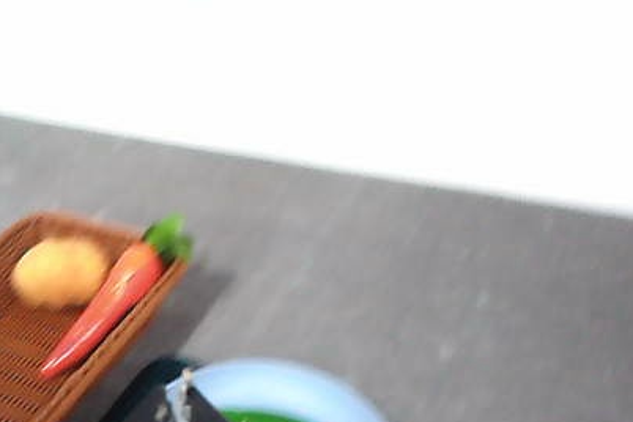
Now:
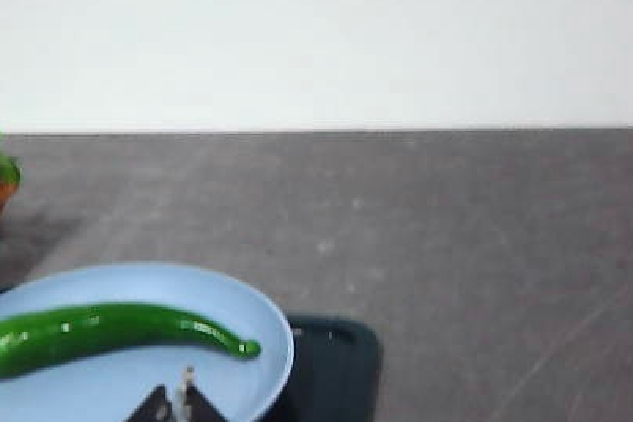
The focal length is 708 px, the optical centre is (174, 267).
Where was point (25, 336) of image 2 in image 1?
out of view
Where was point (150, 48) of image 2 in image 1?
[311, 93]
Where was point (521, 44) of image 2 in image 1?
out of view
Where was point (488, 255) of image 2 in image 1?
[590, 392]
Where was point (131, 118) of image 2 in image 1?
[284, 149]
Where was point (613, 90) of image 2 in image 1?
out of view
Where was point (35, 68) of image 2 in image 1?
[202, 94]
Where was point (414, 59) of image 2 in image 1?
[567, 143]
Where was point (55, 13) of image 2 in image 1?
[227, 51]
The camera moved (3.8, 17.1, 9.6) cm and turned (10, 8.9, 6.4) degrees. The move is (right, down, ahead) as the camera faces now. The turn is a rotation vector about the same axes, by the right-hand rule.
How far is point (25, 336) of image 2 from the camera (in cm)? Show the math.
Same point in image 1: out of view, so can't triangulate
Depth ≈ 39.1 cm
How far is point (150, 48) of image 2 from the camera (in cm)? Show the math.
Same point in image 1: (311, 93)
Lens distortion: small
Corrected for the turn = (311, 93) rotated by (-10, -8.9, -6.4) degrees = (185, 214)
Parallax in y = 214 - 48 = 166 px
Pixels from centre = 214 - 267 = -53 px
Depth = (focal length × move down - pixels from centre × move ahead) / parallax = (708 × 17.1 - (-53) × 9.6) / 166 = (12106.8 - (-508.8)) / 166 = 12615.6 / 166 = 76.0 cm
